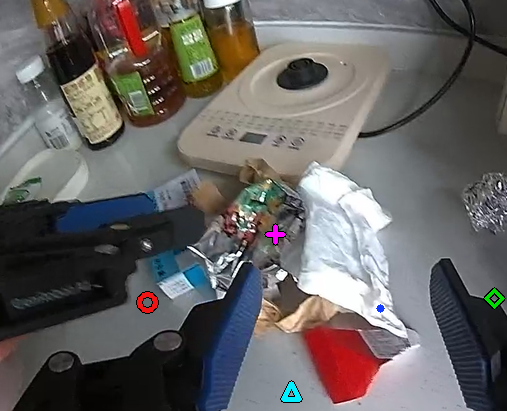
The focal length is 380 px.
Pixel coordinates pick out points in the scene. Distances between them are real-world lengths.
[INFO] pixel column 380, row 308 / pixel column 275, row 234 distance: 7 centimetres.
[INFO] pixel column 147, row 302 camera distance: 29 centimetres.
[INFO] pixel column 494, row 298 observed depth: 21 centimetres.
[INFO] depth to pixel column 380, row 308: 20 centimetres.
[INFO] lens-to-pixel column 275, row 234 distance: 23 centimetres.
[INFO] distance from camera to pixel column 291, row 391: 22 centimetres.
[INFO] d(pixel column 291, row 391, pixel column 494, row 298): 14 centimetres.
